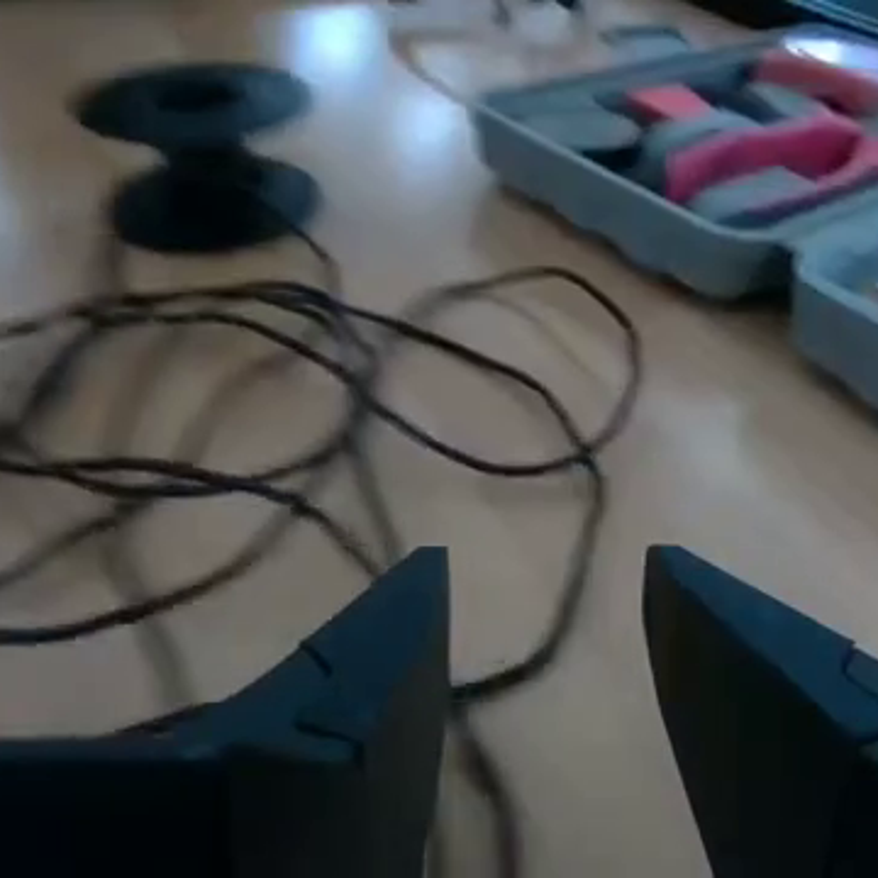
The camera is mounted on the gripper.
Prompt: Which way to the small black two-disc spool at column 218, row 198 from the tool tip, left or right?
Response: left

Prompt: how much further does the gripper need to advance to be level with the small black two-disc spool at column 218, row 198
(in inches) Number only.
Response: 5.9

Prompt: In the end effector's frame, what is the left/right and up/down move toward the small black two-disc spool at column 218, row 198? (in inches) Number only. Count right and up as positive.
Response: [-3.4, 1.6]

